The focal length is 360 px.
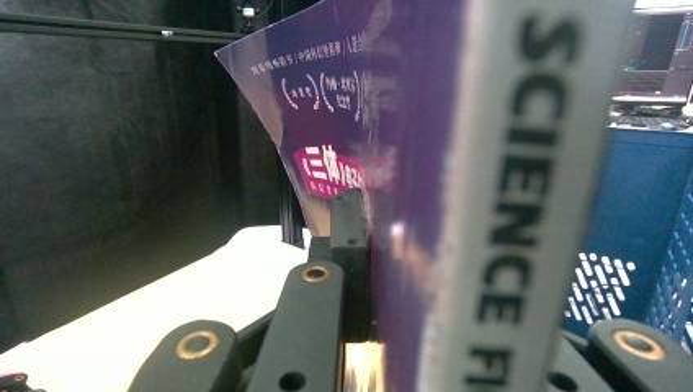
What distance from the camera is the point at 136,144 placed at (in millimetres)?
1181

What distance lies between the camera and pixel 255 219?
5.649ft

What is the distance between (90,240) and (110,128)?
1.210 ft

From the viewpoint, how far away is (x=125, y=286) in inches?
49.64

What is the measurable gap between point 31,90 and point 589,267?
1301mm

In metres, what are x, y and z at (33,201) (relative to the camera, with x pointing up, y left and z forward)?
(-0.017, 0.890, 1.005)

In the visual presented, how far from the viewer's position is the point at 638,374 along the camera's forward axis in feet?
0.173

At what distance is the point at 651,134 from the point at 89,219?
1.360 m

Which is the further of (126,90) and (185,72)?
(185,72)

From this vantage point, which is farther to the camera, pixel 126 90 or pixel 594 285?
pixel 126 90

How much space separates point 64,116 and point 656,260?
52.51 inches

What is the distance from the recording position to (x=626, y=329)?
0.062 m

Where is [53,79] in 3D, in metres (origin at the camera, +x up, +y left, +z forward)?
(0.324, 0.813, 0.980)

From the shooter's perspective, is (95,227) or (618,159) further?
(95,227)

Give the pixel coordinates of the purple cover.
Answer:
[368,106]

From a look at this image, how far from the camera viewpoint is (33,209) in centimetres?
100.9

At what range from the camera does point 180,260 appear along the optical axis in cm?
141.8

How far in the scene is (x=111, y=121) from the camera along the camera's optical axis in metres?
1.110
